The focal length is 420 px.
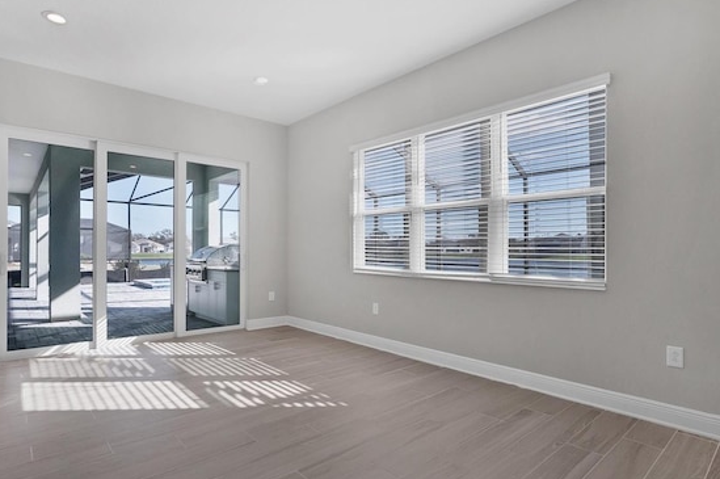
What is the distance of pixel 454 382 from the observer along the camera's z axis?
3300 millimetres

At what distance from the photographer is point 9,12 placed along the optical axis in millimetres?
3163

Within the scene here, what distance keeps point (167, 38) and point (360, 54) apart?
1.62 m

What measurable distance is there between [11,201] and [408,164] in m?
3.79

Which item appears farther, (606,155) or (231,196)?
(231,196)

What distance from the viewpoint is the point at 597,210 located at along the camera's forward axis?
2.86 meters

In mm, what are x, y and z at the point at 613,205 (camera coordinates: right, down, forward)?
(1659, -222, 2753)

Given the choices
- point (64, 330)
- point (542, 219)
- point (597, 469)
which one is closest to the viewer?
point (597, 469)

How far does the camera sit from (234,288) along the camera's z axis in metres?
5.41

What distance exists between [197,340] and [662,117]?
4728mm

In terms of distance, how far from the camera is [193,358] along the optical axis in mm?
4045

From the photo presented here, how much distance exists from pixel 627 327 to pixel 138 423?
10.2 ft

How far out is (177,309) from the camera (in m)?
4.99

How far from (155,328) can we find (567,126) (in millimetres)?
4683

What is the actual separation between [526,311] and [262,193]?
12.3 feet

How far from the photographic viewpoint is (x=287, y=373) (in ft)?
11.7

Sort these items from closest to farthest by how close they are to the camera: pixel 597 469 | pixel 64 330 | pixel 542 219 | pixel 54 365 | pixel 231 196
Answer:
pixel 597 469, pixel 542 219, pixel 54 365, pixel 64 330, pixel 231 196

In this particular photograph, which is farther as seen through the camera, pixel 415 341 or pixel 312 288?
pixel 312 288

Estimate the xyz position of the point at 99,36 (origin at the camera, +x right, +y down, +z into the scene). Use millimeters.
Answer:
(-2127, -1656, 3493)

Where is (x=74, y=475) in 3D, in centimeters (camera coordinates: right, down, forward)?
(-133, 110, 195)

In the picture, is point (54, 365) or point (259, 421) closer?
point (259, 421)

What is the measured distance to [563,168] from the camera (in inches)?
119

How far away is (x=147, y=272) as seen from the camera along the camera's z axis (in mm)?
4797
